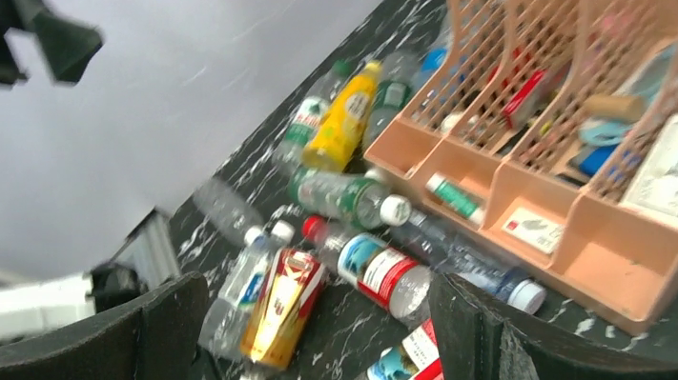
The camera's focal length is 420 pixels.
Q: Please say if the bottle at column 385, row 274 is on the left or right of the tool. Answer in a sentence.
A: For alignment with the bottle at column 385, row 274, the direction of travel is right.
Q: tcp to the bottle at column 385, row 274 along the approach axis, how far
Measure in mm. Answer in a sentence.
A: The forward distance from the fingertips along the gripper's axis to the bottle at column 385, row 274 is 163 mm.
